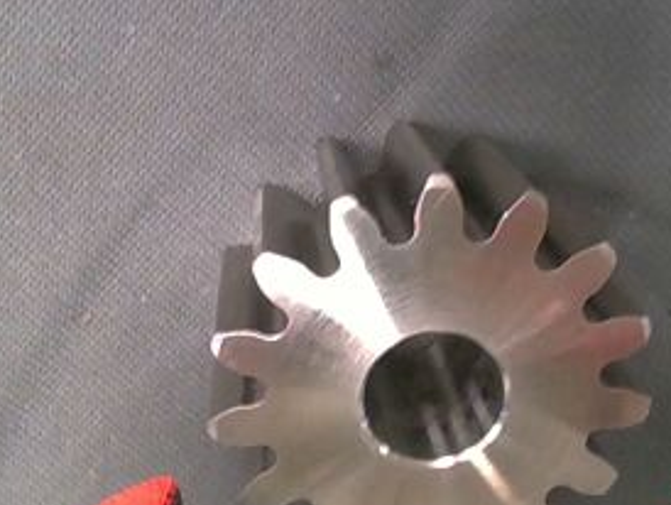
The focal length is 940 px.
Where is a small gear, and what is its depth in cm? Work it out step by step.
Position in the image: (393, 452)
Edges: (276, 309), (624, 427)
Size in pixels = sqrt((624 - 276)^2 + (427 - 309)^2) = 367 px
Physical size ≈ 4.0 cm
Distance = focal length * physical size / size in pixels = 940 * 4.0 / 367 = 10.2 cm
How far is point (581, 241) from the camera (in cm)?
12.7
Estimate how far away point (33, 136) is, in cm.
11.5
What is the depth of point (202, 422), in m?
0.13
